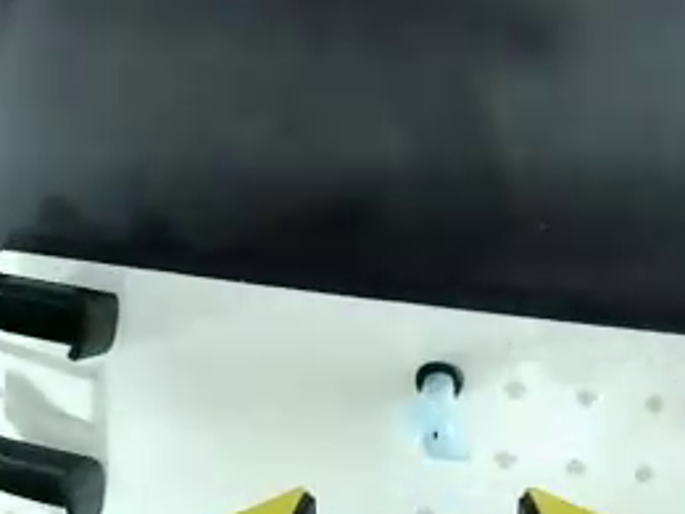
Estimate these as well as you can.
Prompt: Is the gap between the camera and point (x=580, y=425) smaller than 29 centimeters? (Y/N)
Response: Y

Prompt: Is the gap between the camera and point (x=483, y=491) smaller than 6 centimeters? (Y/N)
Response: N

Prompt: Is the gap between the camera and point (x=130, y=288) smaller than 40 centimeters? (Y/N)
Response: Y

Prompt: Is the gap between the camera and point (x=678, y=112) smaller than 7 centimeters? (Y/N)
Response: N

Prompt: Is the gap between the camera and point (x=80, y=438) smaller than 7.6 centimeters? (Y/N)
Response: N

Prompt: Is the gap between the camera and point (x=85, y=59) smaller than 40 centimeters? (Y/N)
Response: Y

